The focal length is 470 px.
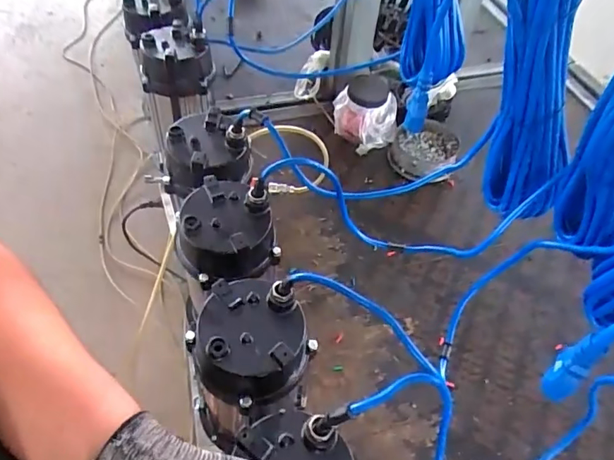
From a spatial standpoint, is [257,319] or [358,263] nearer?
[257,319]

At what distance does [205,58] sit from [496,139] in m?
0.500

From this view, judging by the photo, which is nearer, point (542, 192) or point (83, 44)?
point (542, 192)

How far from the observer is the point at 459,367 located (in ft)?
2.408

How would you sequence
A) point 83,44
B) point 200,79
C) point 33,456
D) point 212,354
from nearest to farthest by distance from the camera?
point 33,456 → point 212,354 → point 200,79 → point 83,44

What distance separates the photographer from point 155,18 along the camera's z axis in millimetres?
812

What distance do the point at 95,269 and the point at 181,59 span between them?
1197 mm

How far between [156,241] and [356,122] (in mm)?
735

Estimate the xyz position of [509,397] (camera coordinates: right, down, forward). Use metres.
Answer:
(0.307, 0.254, 0.720)

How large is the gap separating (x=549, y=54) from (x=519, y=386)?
0.512m

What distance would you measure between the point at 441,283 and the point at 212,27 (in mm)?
948

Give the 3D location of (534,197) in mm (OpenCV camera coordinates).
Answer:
(247, -35, 516)

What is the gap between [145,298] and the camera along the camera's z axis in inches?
63.49

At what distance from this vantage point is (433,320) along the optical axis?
0.800m

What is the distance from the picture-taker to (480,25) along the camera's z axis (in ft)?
3.780

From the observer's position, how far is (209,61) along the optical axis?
79.6cm

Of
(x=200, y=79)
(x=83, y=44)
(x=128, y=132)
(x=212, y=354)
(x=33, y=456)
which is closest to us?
(x=33, y=456)

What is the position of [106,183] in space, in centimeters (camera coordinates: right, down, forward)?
(-78.9, -18.5, 187.1)

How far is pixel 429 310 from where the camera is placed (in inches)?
32.02

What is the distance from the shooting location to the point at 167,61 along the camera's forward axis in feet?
2.493

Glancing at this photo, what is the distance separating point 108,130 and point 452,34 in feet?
5.851

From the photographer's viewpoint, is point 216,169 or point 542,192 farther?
point 216,169

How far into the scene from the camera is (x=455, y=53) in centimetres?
65.7
